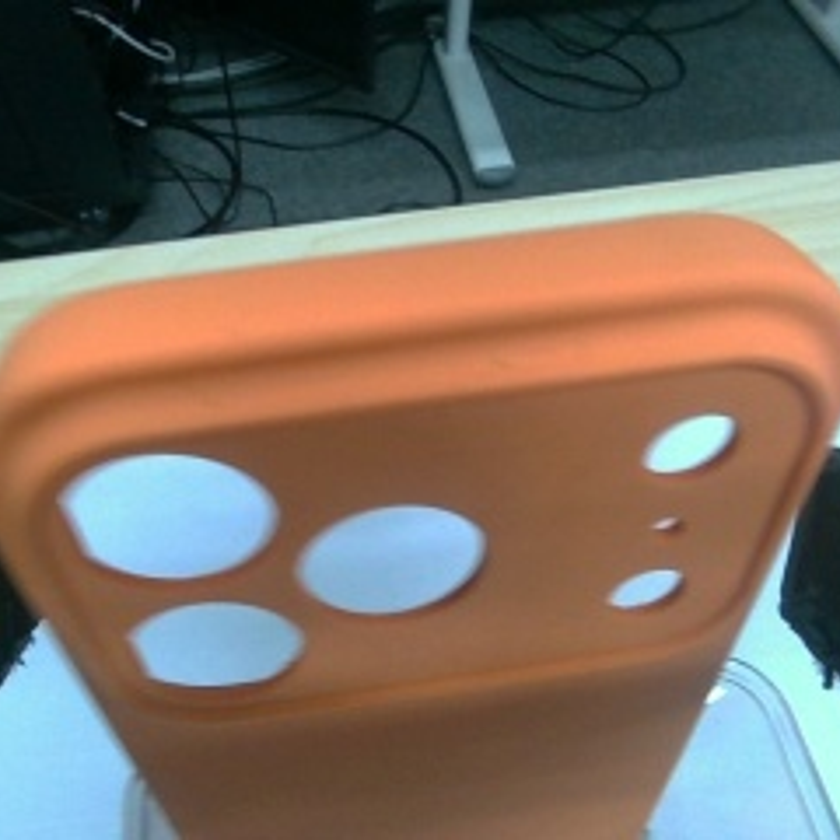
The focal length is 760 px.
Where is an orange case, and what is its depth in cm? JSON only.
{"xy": [463, 376], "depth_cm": 5.7}
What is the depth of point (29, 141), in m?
1.12
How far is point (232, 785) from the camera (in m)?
0.10
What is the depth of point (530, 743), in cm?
9.8
